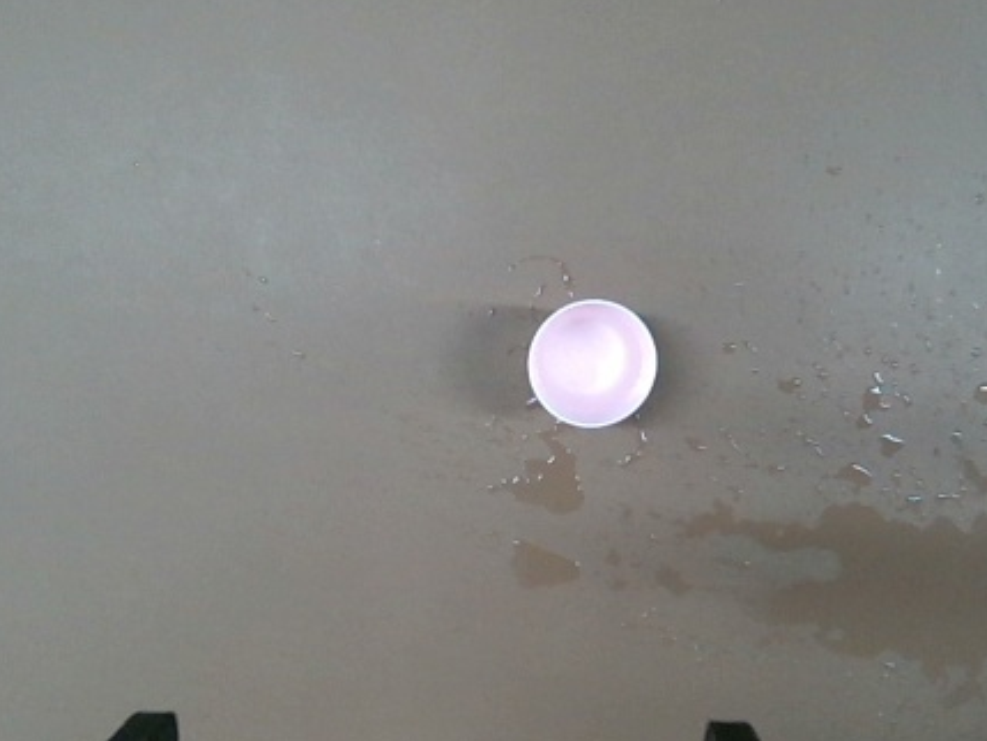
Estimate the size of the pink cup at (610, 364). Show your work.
Real size ≈ 8.0 cm
Endpoints: (528, 364), (659, 364)
Size in the image = 659 - 528 = 131 px
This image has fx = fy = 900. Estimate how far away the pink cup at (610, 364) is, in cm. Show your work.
Distance from the camera = focal length · real size / size in the image = 900 · 8.0 / 131 = 55.0 cm
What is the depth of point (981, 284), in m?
0.599
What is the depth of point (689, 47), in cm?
58.2
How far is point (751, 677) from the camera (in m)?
0.645
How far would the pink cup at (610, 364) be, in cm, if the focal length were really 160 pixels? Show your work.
Distance from the camera = focal length · real size / size in the image = 160 · 8.0 / 131 = 9.8 cm
